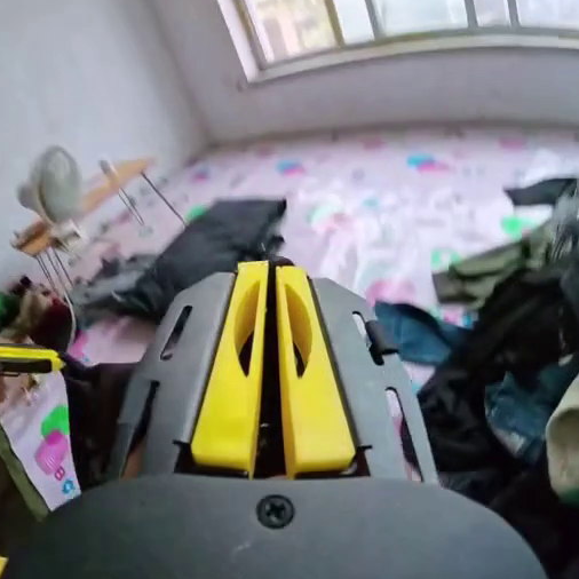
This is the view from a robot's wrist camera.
Prompt: Report the depth value at the surface at [183, 168]. Answer in centimeters.
Response: Close to 226 cm.

Prompt: Report the depth value at the surface at [5, 209]. Answer in centimeters.
Response: Close to 124 cm.

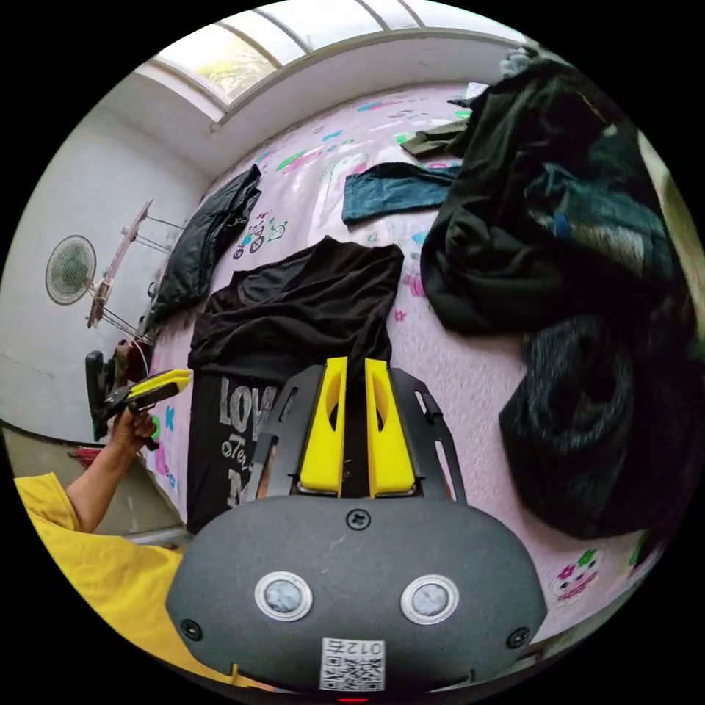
Prompt: Report the depth value at the surface at [349, 298]. Answer in centimeters.
Response: Close to 29 cm.

Prompt: Report the depth value at the surface at [507, 250]. Answer in centimeters.
Response: Close to 19 cm.

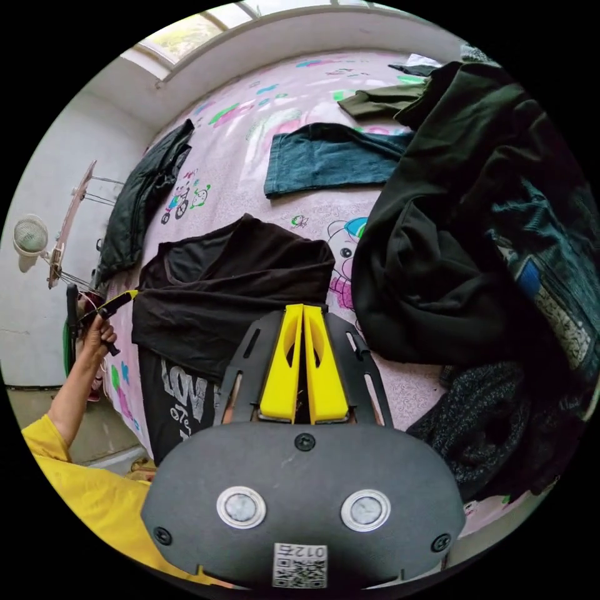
Prompt: Report the depth value at the surface at [319, 234]. Answer in centimeters.
Response: Close to 22 cm.

Prompt: Report the depth value at the surface at [458, 335]. Answer in centimeters.
Response: Close to 12 cm.

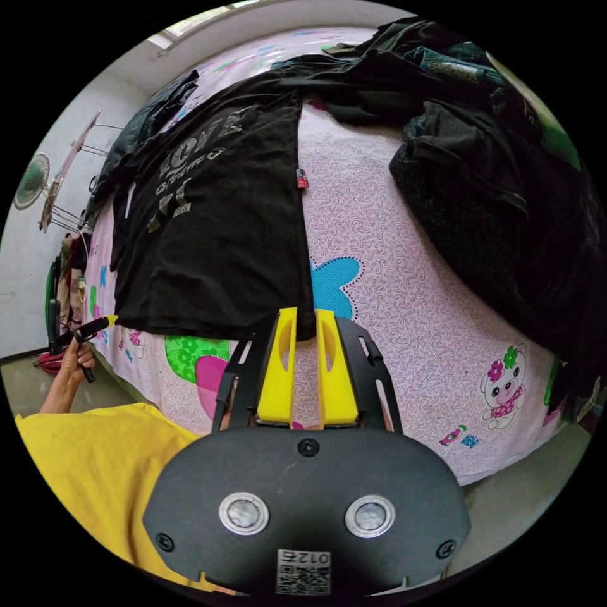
Prompt: Report the depth value at the surface at [181, 356]. Answer in centimeters.
Response: Close to 25 cm.

Prompt: Report the depth value at the surface at [454, 327]. Answer in centimeters.
Response: Close to 17 cm.

